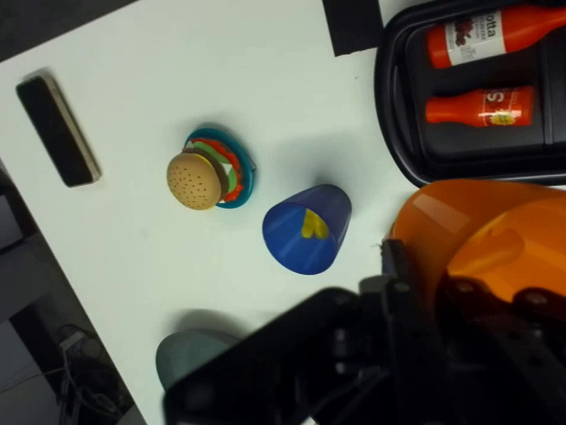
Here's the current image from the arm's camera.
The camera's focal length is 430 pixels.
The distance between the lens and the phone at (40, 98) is 558mm.
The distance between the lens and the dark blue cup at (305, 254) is 439mm.
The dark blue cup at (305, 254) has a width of 75mm.
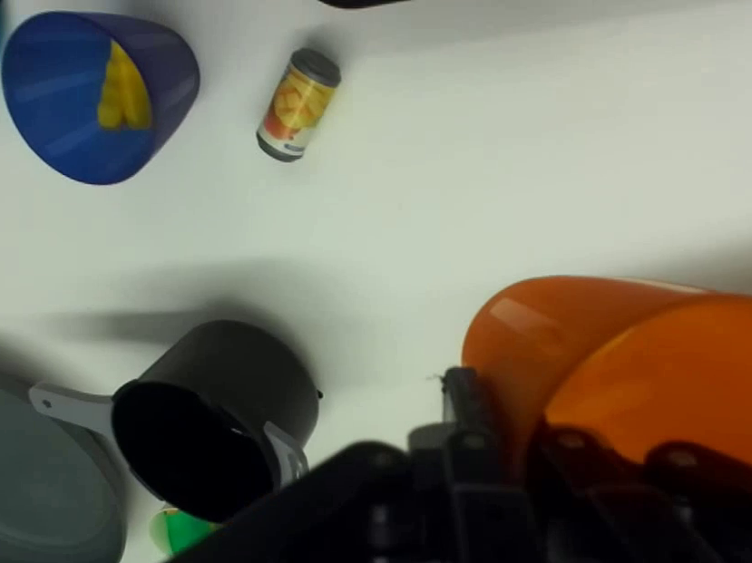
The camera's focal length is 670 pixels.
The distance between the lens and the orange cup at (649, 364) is 185mm.
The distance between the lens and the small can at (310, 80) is 329mm.
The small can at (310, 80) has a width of 26mm.
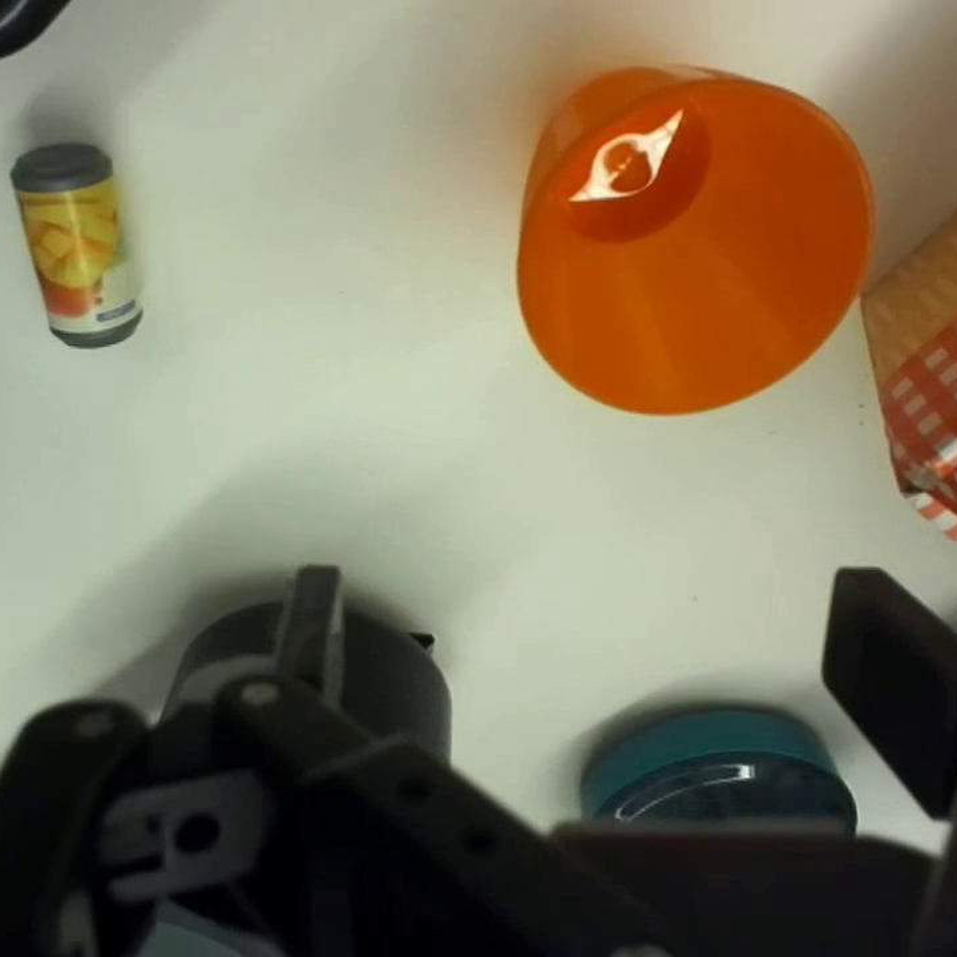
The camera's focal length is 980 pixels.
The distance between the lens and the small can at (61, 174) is 261mm.
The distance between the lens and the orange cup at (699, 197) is 273mm.
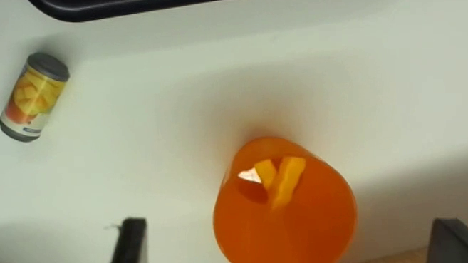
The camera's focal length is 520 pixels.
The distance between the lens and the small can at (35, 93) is 318mm.
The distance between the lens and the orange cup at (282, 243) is 341mm.
